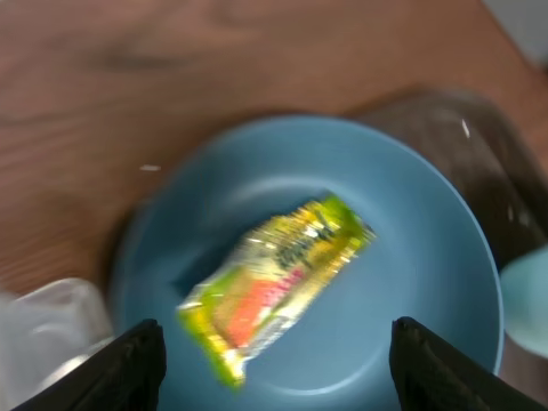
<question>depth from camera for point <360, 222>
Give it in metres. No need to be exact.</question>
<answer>0.24 m</answer>
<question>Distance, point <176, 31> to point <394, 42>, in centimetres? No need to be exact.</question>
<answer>18 cm</answer>
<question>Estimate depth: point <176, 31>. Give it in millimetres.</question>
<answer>301 mm</answer>
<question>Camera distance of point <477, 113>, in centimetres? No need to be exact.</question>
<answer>27 cm</answer>
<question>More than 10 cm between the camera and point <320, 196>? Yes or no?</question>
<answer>yes</answer>
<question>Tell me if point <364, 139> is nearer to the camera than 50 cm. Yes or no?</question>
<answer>yes</answer>
